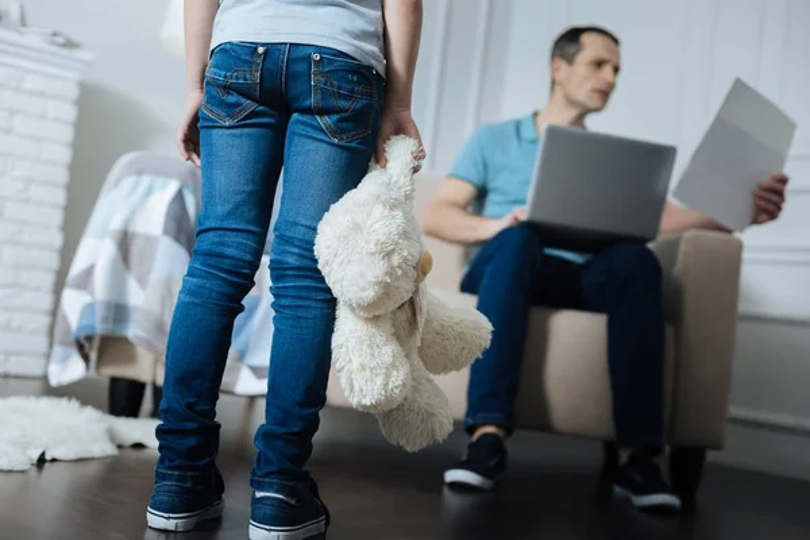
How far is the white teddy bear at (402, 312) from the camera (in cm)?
96.5
